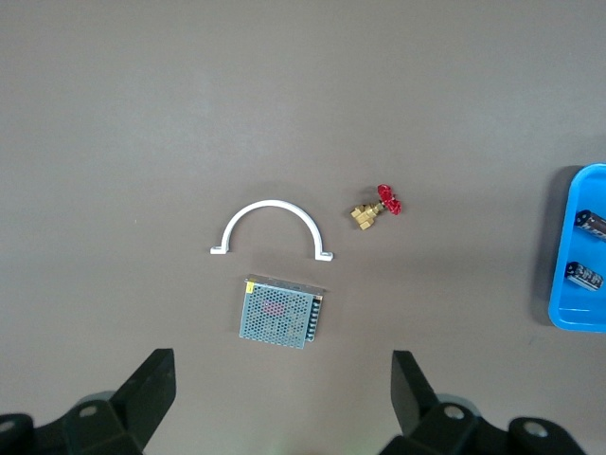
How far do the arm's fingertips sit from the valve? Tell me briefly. Distance from the fingertips to the valve: 43.1 cm.
